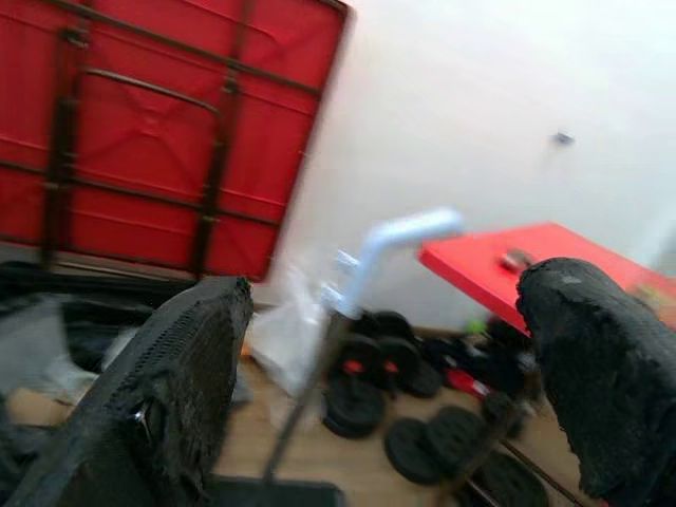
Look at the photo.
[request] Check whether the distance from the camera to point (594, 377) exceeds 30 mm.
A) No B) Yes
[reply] B
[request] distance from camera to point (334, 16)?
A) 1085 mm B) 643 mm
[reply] A
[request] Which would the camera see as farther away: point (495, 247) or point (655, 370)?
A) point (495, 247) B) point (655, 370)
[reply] A
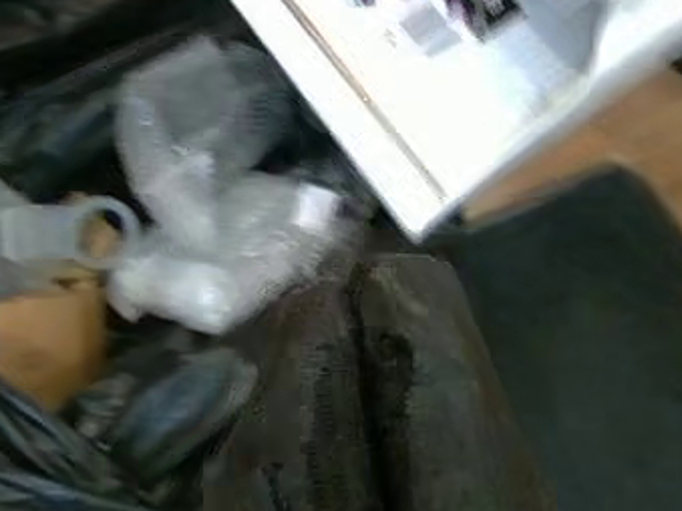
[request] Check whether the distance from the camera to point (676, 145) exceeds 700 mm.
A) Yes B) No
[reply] A
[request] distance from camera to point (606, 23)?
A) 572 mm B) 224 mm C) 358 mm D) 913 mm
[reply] C
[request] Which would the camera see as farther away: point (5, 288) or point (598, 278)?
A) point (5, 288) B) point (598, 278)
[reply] B
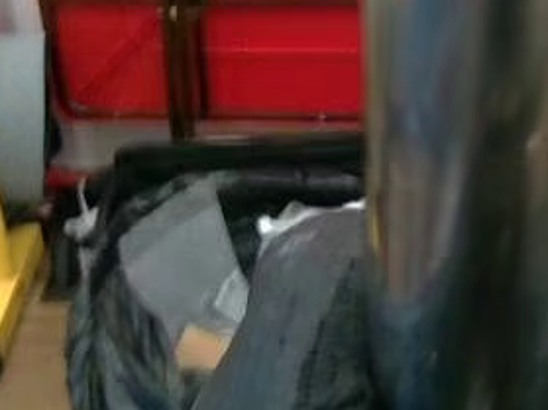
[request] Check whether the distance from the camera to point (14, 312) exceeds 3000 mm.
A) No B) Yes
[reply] A
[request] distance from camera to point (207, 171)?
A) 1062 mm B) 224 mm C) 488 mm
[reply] A
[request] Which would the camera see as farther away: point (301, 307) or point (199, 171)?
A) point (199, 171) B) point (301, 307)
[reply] A
